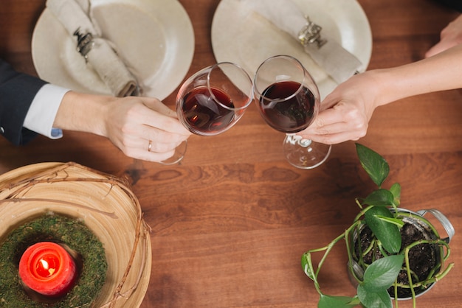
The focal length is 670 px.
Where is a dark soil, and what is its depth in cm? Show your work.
Pixel: (415, 256)
Endpoints: (361, 234), (437, 271)
Size in pixels = sqrt((437 - 361)**2 + (271 - 234)**2) = 85 px
Real size ~ 11.7 cm
Distance from the camera = focal length * real size / size in pixels = 670 * 11.7 / 85 = 92.2 cm
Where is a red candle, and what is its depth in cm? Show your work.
Pixel: (47, 269)
Endpoints: (23, 253), (71, 286)
Size in pixels = sqrt((71 - 23)**2 + (286 - 253)**2) = 58 px
Real size ~ 8.0 cm
Distance from the camera = focal length * real size / size in pixels = 670 * 8.0 / 58 = 92.4 cm
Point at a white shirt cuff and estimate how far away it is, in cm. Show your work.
Pixel: (45, 111)
Endpoints: (40, 133), (52, 85)
Size in pixels = sqrt((52 - 40)**2 + (133 - 85)**2) = 49 px
Real size ~ 7.6 cm
Distance from the camera = focal length * real size / size in pixels = 670 * 7.6 / 49 = 103.9 cm
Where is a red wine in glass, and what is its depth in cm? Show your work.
Pixel: (288, 107)
Endpoints: (260, 96), (313, 115)
Size in pixels = sqrt((313 - 260)**2 + (115 - 96)**2) = 56 px
Real size ~ 7.5 cm
Distance from the camera = focal length * real size / size in pixels = 670 * 7.5 / 56 = 89.7 cm
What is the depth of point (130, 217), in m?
0.962
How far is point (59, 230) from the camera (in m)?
0.966
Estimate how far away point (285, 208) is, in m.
1.055
